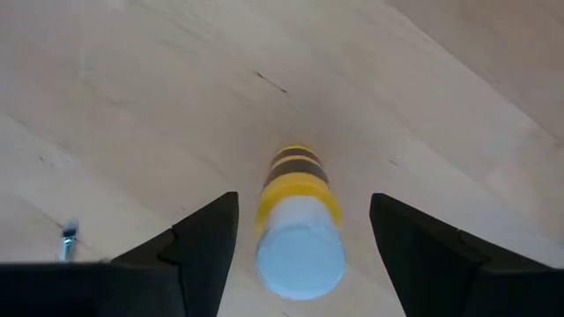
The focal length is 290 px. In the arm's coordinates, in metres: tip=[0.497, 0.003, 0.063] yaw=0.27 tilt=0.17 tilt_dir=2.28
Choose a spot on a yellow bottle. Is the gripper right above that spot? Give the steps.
Yellow bottle: at (300, 233)
Going straight down, the gripper lands at: (308, 204)
Offset right in the image ~ -0.003 m
Offset up in the image ~ 0.002 m
Image right, in the arm's axes = (cos(yaw), sin(yaw)) = (cos(0.27), sin(0.27)) = (0.964, 0.267)
Image up, in the arm's axes = (-sin(yaw), cos(yaw)) = (-0.267, 0.964)
Move = offset right * image right + offset up * image up = -0.003 * (0.964, 0.267) + 0.002 * (-0.267, 0.964) = (-0.003, 0.001) m
New position = tip + move = (0.497, 0.003) + (-0.003, 0.001) = (0.494, 0.004) m
Length of the move = sqrt((-0.003)**2 + 0.001**2) = 0.003 m
Lined up (within 0.02 m)? 0.003 < 0.02, so yes
